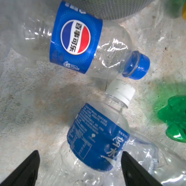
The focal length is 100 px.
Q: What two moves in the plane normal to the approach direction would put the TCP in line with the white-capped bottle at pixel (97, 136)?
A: right by 1.8 cm, up by 1.1 cm
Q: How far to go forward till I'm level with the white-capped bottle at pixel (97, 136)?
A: 1.1 cm
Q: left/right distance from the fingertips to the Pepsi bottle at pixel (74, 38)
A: left by 0.3 cm
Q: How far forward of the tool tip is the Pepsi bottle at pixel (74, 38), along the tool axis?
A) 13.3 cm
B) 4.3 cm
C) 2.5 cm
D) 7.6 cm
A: B)
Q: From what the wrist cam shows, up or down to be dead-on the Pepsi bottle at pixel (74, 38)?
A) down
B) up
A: B)
